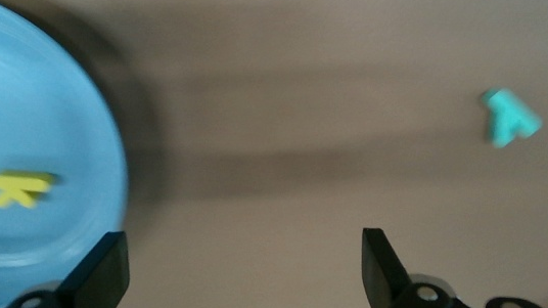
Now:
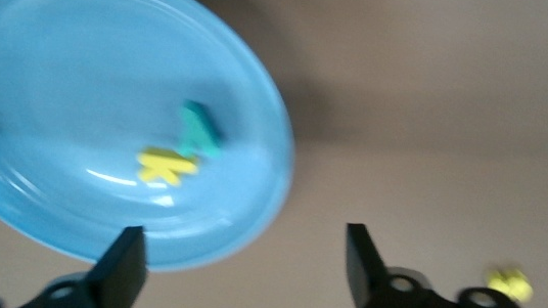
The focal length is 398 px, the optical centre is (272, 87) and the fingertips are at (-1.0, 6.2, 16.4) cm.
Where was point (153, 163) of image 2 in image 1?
[5, 184]
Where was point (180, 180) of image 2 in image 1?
[34, 202]
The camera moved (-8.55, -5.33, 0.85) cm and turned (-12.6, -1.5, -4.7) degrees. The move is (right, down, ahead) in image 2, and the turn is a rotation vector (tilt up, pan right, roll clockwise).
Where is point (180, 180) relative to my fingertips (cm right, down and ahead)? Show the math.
Match in image 1: (34, 202)
Lens distortion: small
Without the rotation = (34, 202) rotated by (12.6, 1.5, 4.7) degrees = (51, 92)
Shift in x = 51 - 180 = -129 px
Pixels from centre = 51 - 272 = -221 px
Depth = (focal length * move right - pixels from centre * move ahead) / shift = (398 * (-8.55) - (-221) * 0.85) / (-129) = (-3402.9 - (-187.85)) / (-129) = -3215.05 / (-129) = 24.9 cm
Right of the camera = (x - centre x) * depth / focal length = (180 - 272) * 24.9 / 398 = -5.8 cm
Down from the camera = (y - centre y) * depth / focal length = (180 - 87) * 24.9 / 398 = 5.8 cm
Offset = (right, down, depth) - fingertips = (-5.8, 5.8, 24.9) - (-1.0, 6.2, 16.4) = (-4.8, -0.4, 8.5) cm
Would the fingertips close on that exact spot? no
